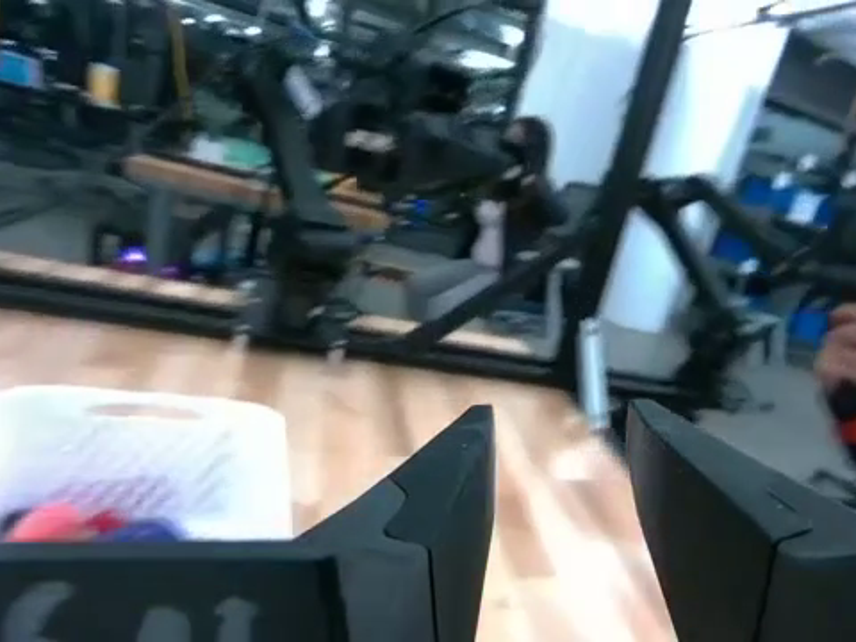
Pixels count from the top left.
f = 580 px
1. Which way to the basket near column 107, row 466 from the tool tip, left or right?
Left, as far as I can tell.
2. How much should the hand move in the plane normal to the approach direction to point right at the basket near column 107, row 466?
You'd move 0.266 m to the left and 0.153 m down.
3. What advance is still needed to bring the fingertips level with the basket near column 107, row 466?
0.216 m along the approach axis.
